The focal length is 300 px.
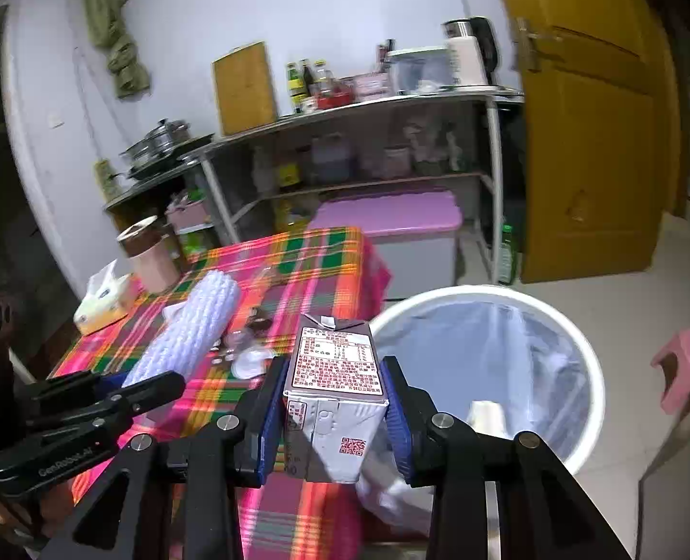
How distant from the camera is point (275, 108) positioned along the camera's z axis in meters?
1.178

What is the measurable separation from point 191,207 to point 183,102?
75.0cm

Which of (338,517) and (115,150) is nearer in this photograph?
(338,517)

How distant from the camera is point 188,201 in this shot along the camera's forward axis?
1.061m

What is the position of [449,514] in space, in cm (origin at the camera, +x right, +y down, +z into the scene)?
(2.2, 4.7, 4.3)

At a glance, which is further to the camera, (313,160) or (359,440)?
(313,160)

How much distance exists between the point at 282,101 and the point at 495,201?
1019 mm

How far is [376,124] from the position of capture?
118.7 cm

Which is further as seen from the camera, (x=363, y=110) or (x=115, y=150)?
(x=115, y=150)

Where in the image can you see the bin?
(589,368)

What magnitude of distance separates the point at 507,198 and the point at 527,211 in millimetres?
132

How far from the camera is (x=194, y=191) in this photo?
1.052 metres

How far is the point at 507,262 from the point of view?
0.984 m

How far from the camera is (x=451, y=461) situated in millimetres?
60

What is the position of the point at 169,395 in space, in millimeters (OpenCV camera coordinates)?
(-104, 69, 144)

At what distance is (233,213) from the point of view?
1.154 m

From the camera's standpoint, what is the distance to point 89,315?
1.336ft

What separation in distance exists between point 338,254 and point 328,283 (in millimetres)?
74
